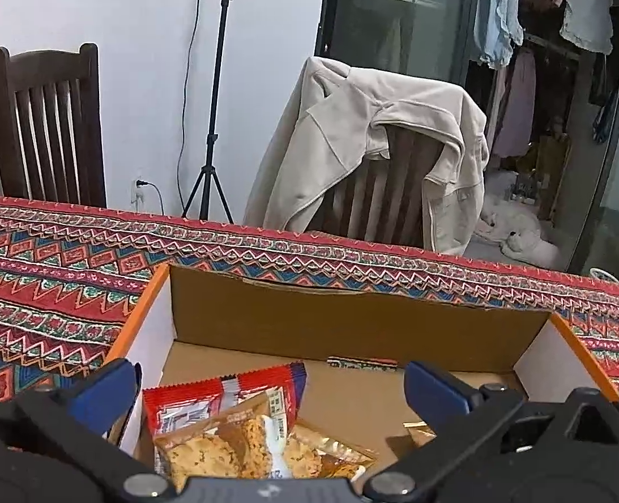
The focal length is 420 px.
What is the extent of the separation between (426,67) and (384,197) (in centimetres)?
107.7

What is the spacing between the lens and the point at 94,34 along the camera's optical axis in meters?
0.871

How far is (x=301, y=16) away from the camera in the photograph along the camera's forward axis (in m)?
1.573

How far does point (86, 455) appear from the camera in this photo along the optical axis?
0.062 m

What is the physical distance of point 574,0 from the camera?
2.091 m

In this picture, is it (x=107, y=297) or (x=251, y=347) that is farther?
(x=107, y=297)

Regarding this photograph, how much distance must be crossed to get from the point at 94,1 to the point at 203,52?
69.6 cm

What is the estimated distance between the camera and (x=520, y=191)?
140.15 inches

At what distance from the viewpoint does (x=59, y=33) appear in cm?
72.1

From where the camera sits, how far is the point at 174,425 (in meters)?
0.229

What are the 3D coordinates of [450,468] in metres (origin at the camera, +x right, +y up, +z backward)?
(0.026, -0.038, -0.066)

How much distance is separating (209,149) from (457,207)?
40.89 inches

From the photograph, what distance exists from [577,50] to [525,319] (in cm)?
375.0

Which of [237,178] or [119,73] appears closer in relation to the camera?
[119,73]

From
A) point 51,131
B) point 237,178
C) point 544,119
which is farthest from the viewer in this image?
point 544,119

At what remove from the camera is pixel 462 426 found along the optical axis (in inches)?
3.15

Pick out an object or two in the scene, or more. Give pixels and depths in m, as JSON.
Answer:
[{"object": "orange-edged cardboard box", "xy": [331, 317], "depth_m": 0.322}]

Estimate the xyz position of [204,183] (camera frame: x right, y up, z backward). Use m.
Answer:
(-0.444, 0.289, -1.744)
